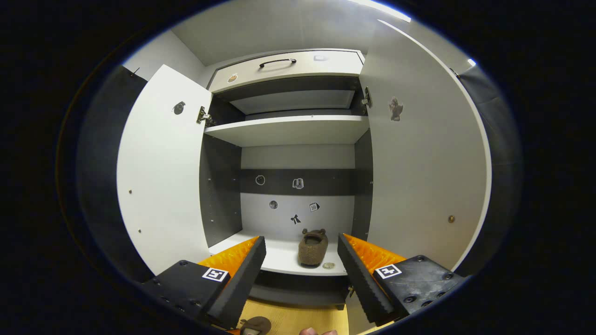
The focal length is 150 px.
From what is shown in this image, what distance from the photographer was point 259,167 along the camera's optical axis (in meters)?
0.643

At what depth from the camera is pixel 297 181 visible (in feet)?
2.022

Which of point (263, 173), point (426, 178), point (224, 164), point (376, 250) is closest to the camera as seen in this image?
point (376, 250)

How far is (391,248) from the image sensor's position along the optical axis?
186 mm

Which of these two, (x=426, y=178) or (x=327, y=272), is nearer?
(x=426, y=178)

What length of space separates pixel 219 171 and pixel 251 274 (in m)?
0.468

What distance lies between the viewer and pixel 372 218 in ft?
0.967

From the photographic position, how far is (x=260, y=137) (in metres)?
0.491

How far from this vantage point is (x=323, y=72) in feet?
1.021

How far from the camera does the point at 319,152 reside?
2.009ft

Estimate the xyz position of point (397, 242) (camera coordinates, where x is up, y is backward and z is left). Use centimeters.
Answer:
(-13.0, -17.5, -15.8)

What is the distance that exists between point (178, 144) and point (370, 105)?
18.34 inches

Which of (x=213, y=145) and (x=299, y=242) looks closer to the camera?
(x=213, y=145)

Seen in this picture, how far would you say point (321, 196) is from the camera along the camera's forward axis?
59.8 centimetres

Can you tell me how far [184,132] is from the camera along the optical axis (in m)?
0.279

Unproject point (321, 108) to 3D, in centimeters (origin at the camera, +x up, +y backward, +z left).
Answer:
(29.7, -56.9, -9.6)

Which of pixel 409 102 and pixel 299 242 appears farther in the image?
pixel 299 242

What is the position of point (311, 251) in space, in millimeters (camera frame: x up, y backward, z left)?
(-256, -358, -36)

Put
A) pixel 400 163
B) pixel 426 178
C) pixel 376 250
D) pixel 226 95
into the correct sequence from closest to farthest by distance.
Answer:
1. pixel 376 250
2. pixel 426 178
3. pixel 400 163
4. pixel 226 95

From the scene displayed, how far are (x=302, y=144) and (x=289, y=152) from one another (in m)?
0.066

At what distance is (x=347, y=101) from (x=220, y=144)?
1.623 feet

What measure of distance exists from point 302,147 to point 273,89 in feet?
0.989

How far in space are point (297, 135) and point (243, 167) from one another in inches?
12.86
